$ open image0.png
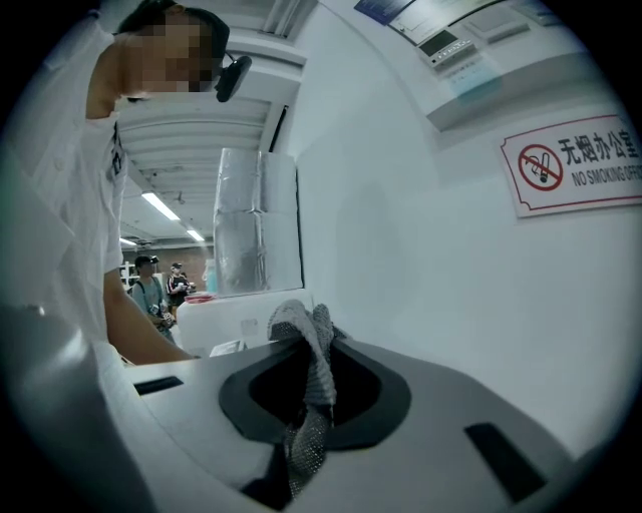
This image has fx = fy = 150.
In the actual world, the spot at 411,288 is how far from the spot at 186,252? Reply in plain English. Straight-line distance, the spot at 411,288 to the spot at 186,252: 619.2 cm.
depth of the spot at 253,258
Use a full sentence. From the lens, the spot at 253,258 is about 58.9 cm away.
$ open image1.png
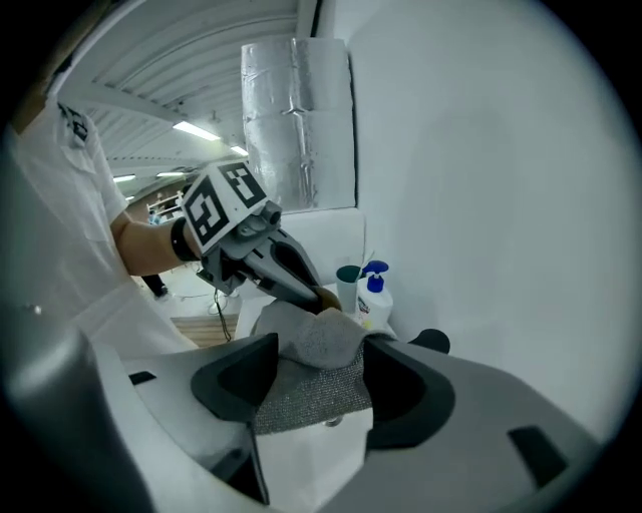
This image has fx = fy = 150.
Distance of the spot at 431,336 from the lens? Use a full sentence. Relative to the camera, the spot at 431,336 sits at a depth of 15.2 cm.
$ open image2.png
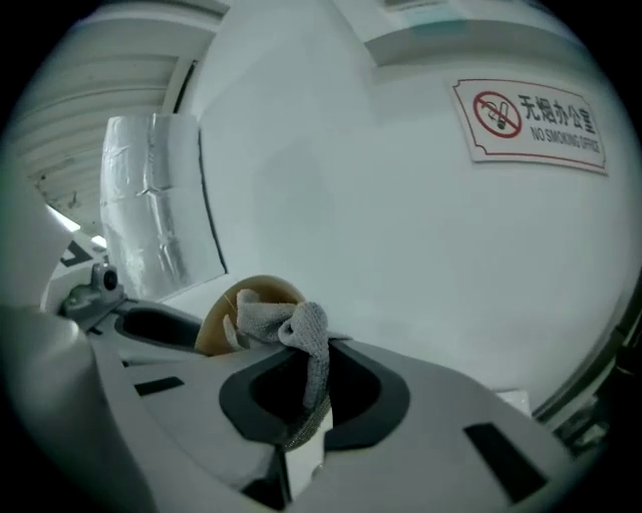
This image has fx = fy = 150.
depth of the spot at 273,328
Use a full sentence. From the lens, the spot at 273,328 is about 10.4 cm away.
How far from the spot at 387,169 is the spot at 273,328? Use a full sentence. Taking depth into account, the spot at 273,328 and the spot at 387,169 are 21.8 cm apart.
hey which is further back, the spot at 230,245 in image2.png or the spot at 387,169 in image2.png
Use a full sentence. Looking at the spot at 230,245 in image2.png and the spot at 387,169 in image2.png, the one further back is the spot at 230,245 in image2.png.
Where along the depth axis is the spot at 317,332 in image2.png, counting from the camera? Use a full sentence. The spot at 317,332 in image2.png lies at roughly 8.3 cm from the camera.
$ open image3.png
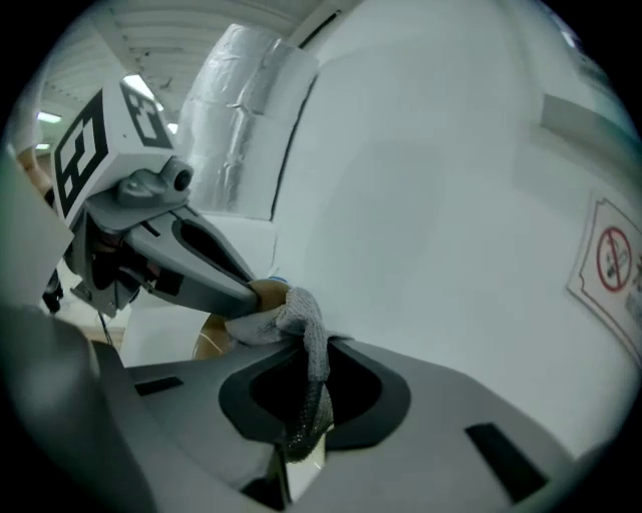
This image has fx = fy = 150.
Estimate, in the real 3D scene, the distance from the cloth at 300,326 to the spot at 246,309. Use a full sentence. Between the cloth at 300,326 and the spot at 246,309, the distance is 4.5 cm.
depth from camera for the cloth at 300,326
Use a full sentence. The distance between the lens and the cloth at 300,326 is 9.6 cm.
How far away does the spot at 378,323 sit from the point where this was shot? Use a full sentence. Judging by eye, the spot at 378,323 is 21.8 cm from the camera.
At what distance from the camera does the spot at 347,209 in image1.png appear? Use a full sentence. From where the picture was taken, the spot at 347,209 in image1.png is about 52.3 cm away.
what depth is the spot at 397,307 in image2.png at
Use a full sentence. From where the picture was taken, the spot at 397,307 in image2.png is about 21.2 cm away.
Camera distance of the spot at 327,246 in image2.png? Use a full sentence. Measured from the camera, the spot at 327,246 in image2.png is 25.5 cm away.
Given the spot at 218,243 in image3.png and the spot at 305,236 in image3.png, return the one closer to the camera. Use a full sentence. Of the spot at 218,243 in image3.png and the spot at 305,236 in image3.png, the lower depth value goes to the spot at 218,243 in image3.png.
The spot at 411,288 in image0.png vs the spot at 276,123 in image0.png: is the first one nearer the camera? Yes.
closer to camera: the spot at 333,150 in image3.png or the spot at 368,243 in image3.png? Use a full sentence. Out of the spot at 333,150 in image3.png and the spot at 368,243 in image3.png, closest to the camera is the spot at 368,243 in image3.png.
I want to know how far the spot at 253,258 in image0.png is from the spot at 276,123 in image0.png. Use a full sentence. From the spot at 253,258 in image0.png to the spot at 276,123 in image0.png it is 152.2 cm.
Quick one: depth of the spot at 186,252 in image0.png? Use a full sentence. Measured from the camera, the spot at 186,252 in image0.png is 413.5 cm away.
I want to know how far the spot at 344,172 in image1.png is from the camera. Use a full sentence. The camera is separated from the spot at 344,172 in image1.png by 49.6 cm.
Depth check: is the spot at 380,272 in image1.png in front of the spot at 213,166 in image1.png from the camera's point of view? No.
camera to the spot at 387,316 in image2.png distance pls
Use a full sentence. The spot at 387,316 in image2.png is at a depth of 22.4 cm.
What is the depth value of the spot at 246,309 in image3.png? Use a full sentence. Judging by eye, the spot at 246,309 in image3.png is 10.5 cm from the camera.
